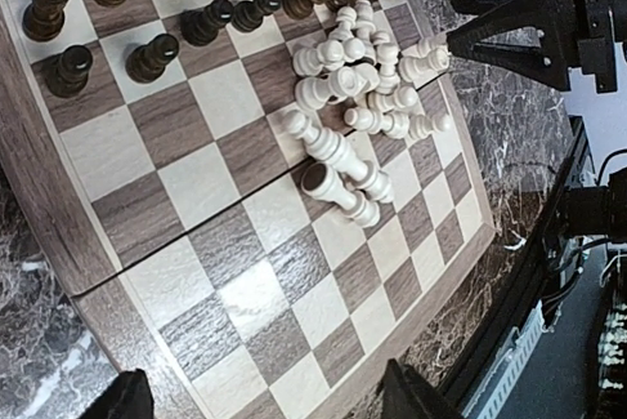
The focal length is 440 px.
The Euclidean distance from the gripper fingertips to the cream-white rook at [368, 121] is 168 millimeters.
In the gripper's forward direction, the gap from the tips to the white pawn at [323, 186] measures 119 millimeters.
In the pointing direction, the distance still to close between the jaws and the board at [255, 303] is 89 millimeters.
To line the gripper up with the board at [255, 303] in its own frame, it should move 4 millimeters to the left and 54 millimeters down.
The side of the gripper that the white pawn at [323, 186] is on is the right.
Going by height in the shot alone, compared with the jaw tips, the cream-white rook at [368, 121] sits higher.
